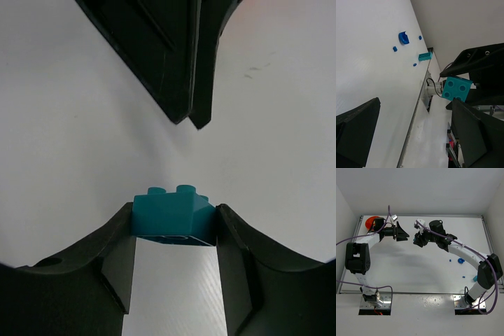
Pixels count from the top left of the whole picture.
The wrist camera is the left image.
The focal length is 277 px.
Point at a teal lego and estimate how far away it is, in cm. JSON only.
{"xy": [173, 216], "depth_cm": 11.8}
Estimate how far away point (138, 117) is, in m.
0.394
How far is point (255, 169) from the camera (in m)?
0.373
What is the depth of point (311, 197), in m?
0.363
